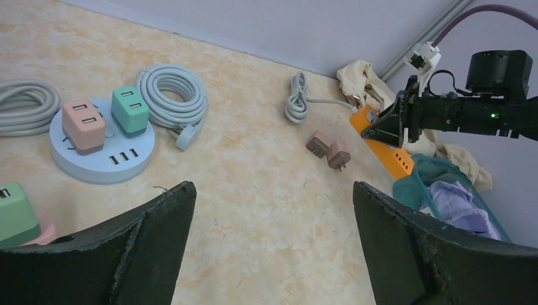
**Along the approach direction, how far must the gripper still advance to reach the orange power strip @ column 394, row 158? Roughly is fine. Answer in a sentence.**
The forward distance from the fingertips along the tool axis to the orange power strip @ column 394, row 158 is 24 cm.

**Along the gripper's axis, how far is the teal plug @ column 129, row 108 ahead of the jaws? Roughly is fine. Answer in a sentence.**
Measured along the approach axis, the fingertips are short of the teal plug @ column 129, row 108 by 15 cm.

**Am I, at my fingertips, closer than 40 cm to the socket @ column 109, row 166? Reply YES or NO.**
YES

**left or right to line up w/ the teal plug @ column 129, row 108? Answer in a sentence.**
Measured against the claw, the teal plug @ column 129, row 108 lies left.

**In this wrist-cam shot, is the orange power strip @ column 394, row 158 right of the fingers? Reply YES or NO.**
YES

